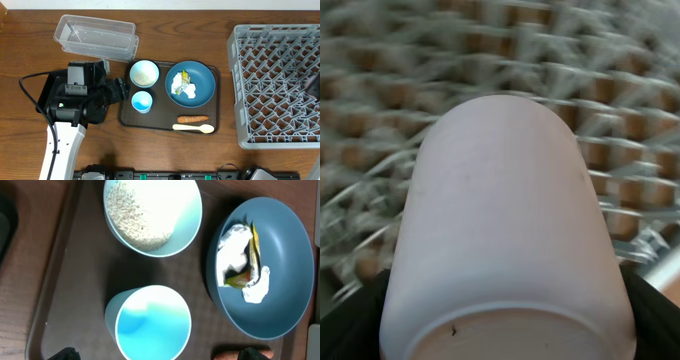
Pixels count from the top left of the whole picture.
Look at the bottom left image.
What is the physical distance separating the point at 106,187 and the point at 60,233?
2.90 inches

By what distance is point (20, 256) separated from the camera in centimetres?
25.1

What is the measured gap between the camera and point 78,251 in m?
0.276

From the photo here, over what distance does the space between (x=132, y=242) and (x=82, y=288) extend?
0.078 m

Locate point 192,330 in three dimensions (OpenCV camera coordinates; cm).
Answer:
(4.6, 8.5, 34.0)

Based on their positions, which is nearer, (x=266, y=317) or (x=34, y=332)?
(x=34, y=332)

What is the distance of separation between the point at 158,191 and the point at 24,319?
0.698ft

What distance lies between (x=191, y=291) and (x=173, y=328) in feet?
0.312

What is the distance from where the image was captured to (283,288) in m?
0.404

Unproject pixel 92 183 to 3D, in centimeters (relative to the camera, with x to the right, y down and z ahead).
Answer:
(-7.9, -10.0, 28.5)

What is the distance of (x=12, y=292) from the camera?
246 millimetres

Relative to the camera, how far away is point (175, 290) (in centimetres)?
33.0

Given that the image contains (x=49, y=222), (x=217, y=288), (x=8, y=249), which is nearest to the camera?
(x=8, y=249)

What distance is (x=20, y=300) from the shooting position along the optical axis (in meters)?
0.249

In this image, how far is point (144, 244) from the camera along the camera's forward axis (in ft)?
0.942

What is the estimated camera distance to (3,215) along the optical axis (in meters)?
0.244

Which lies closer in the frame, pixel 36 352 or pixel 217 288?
pixel 36 352
